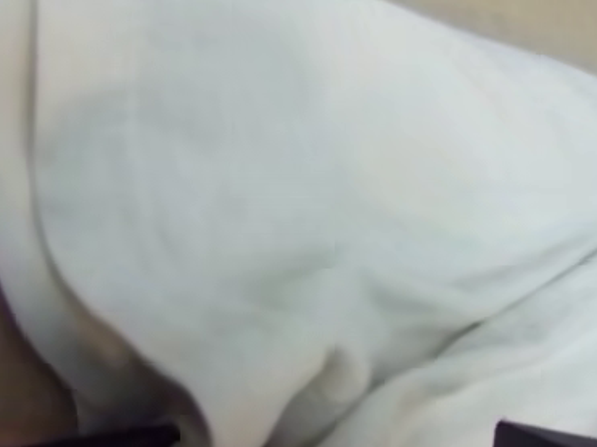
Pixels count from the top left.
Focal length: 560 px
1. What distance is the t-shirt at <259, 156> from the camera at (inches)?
4.3
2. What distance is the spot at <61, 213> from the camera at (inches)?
3.5
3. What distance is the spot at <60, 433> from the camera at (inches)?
3.6
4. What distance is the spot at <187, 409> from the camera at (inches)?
3.6
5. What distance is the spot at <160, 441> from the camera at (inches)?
3.4
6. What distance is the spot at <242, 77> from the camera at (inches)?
4.3
